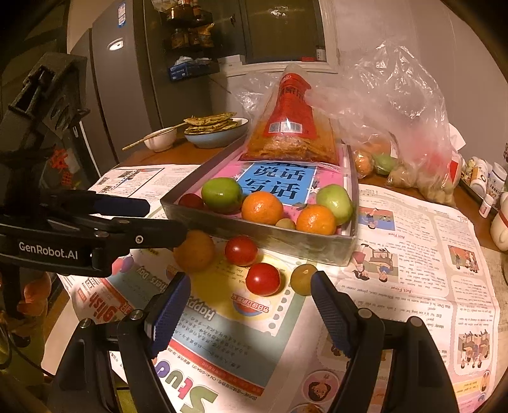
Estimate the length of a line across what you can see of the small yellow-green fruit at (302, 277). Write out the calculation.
True size ≈ 2.6 cm
Edges: (298, 294), (306, 263)
Apparent size = sqrt((306 - 298)^2 + (294 - 263)^2) = 32 px
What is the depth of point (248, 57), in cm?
102.9
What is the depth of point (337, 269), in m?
0.172
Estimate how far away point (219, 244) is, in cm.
21.4
